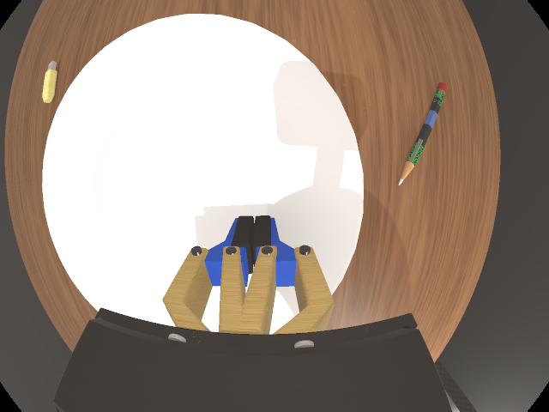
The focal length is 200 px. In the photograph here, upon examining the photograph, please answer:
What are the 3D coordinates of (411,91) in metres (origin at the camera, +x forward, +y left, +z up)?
(0.111, -0.103, 0.086)

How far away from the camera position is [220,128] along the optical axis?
0.356 ft

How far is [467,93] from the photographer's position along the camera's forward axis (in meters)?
0.110

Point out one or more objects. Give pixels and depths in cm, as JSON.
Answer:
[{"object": "pencil", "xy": [425, 131], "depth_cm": 11.1}, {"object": "plate", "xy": [196, 160], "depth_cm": 11.2}]

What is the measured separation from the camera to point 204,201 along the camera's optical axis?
0.117 m

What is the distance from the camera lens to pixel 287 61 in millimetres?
87

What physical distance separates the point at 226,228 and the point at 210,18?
12.8cm

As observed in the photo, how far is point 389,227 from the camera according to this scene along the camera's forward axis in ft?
0.433

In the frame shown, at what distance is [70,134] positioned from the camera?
0.294 ft

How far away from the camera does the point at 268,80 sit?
94mm

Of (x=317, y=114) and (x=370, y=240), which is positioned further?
(x=370, y=240)

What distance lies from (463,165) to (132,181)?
0.268 m

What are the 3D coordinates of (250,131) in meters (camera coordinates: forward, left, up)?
(0.109, 0.014, 0.042)

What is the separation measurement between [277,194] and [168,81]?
99 mm

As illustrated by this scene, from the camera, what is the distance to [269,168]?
0.373ft

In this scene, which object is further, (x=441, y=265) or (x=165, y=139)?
(x=441, y=265)

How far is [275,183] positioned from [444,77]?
18.0 cm

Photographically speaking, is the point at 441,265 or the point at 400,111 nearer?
the point at 400,111
